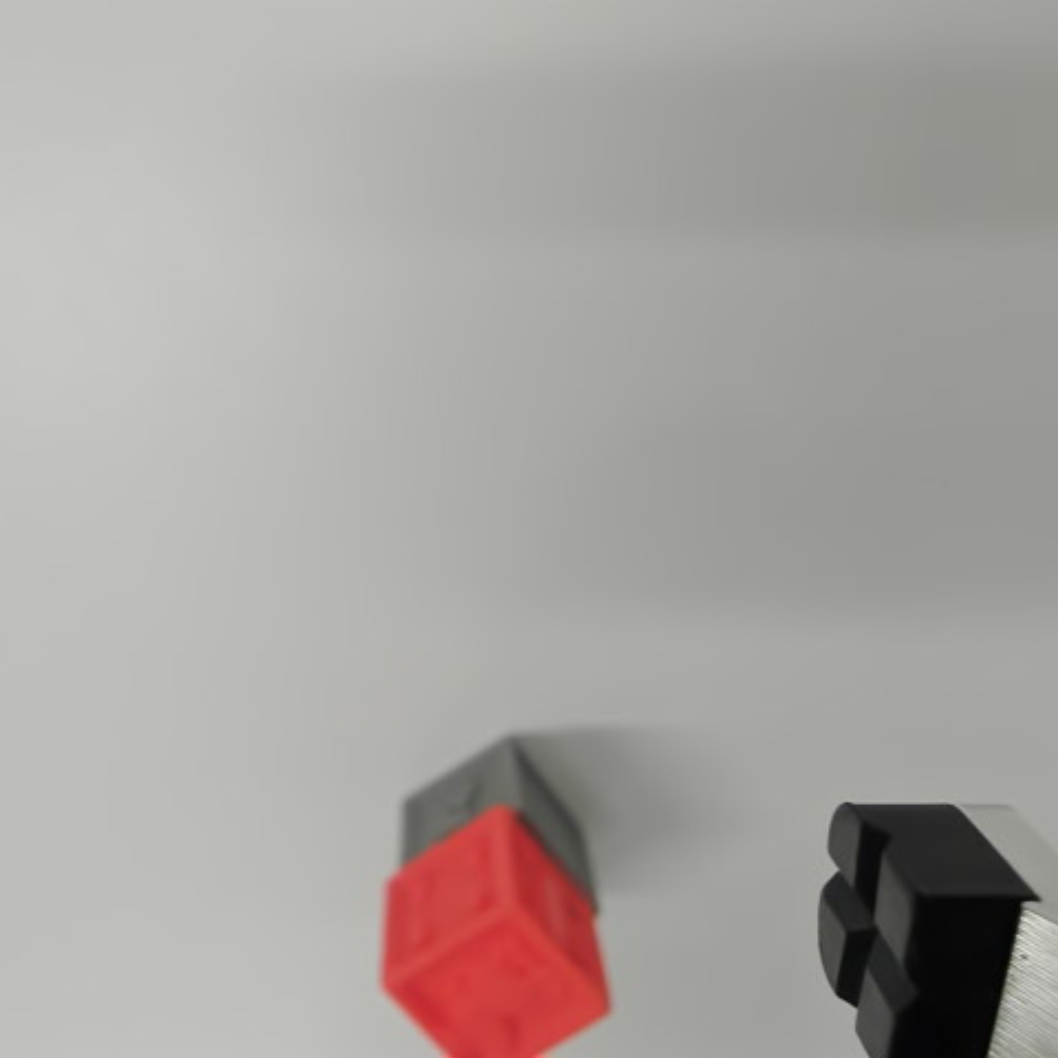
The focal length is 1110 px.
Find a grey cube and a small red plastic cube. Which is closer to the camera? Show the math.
Grey cube: pixel (463, 803), depth ≈ 42.6 cm
Small red plastic cube: pixel (494, 933), depth ≈ 35.1 cm
Depths: 35.1 < 42.6
Closer: small red plastic cube
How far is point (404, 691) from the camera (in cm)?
44.2
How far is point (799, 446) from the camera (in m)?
0.41
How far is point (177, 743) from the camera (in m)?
0.45
